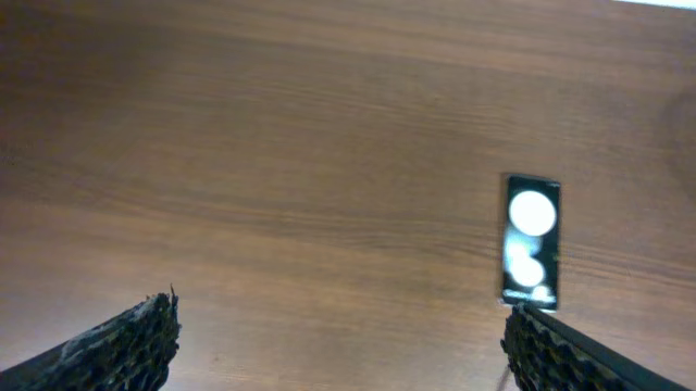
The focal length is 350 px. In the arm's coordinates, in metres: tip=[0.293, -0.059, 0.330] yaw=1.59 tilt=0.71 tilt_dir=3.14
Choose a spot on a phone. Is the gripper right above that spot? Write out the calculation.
Phone: at (533, 193)
Going straight down, the gripper lands at: (341, 295)
Offset right in the image: about 0.248 m
Offset up in the image: about 0.128 m
Image right, in the arm's axes = (cos(yaw), sin(yaw)) = (cos(1.59), sin(1.59)) = (-0.019, 1.000)
Image up, in the arm's axes = (-sin(yaw), cos(yaw)) = (-1.000, -0.019)
Move = offset right * image right + offset up * image up = 0.248 * (-0.019, 1.000) + 0.128 * (-1.000, -0.019) = (-0.133, 0.246) m
New position = tip + move = (0.293, -0.059) + (-0.133, 0.246) = (0.160, 0.187) m
Length of the move = sqrt((-0.133)^2 + 0.246^2) = 0.280 m
Lined up (within 0.02 m)? 0.280 >= 0.02, so no
